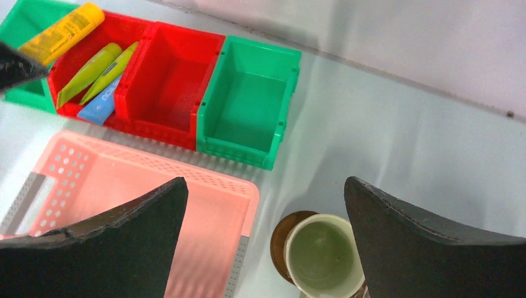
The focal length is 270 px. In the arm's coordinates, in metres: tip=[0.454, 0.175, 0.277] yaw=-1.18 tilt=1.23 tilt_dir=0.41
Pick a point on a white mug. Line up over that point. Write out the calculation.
White mug: at (322, 257)
Spot straight below the gripper: (272, 222)
Error right in the picture ≈ 0.067 m
Error up in the picture ≈ -0.049 m
Picture right, in the arm's axes = (cos(yaw), sin(yaw)) = (cos(-1.18), sin(-1.18)) = (0.381, -0.925)
Picture up, in the arm's axes = (-sin(yaw), cos(yaw)) = (0.925, 0.381)
Move = error right × picture right + error up × picture up = 0.067 × (0.381, -0.925) + (-0.049) × (0.925, 0.381) = (-0.020, -0.081) m
Target = tip + move = (0.454, 0.175) + (-0.020, -0.081) = (0.434, 0.094) m
Distance to move = √((-0.020)² + (-0.081)²) = 0.083 m
Lined up before moving (within 0.02 m)? 0.083 ≥ 0.02, so no
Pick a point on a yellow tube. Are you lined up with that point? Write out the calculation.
Yellow tube: at (48, 46)
Spot straight below the gripper: (272, 222)
Error right in the picture ≈ -0.276 m
Error up in the picture ≈ 0.198 m
Picture right, in the arm's axes = (cos(yaw), sin(yaw)) = (cos(-1.18), sin(-1.18)) = (0.381, -0.925)
Picture up, in the arm's axes = (-sin(yaw), cos(yaw)) = (0.925, 0.381)
Move = error right × picture right + error up × picture up = -0.276 × (0.381, -0.925) + 0.198 × (0.925, 0.381) = (0.078, 0.331) m
Target = tip + move = (0.454, 0.175) + (0.078, 0.331) = (0.532, 0.506) m
Distance to move = √(0.078² + 0.331²) = 0.340 m
Lined up (within 0.02 m)? 0.340 ≥ 0.02, so no
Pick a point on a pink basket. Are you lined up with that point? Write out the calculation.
Pink basket: at (101, 173)
Spot straight below the gripper: (272, 222)
Error right in the picture ≈ -0.274 m
Error up in the picture ≈ 0.073 m
Picture right, in the arm's axes = (cos(yaw), sin(yaw)) = (cos(-1.18), sin(-1.18)) = (0.381, -0.925)
Picture up, in the arm's axes = (-sin(yaw), cos(yaw)) = (0.925, 0.381)
Move = error right × picture right + error up × picture up = -0.274 × (0.381, -0.925) + 0.073 × (0.925, 0.381) = (-0.037, 0.281) m
Target = tip + move = (0.454, 0.175) + (-0.037, 0.281) = (0.417, 0.456) m
Distance to move = √((-0.037)² + 0.281²) = 0.283 m
Lined up (within 0.02 m)? 0.283 ≥ 0.02, so no
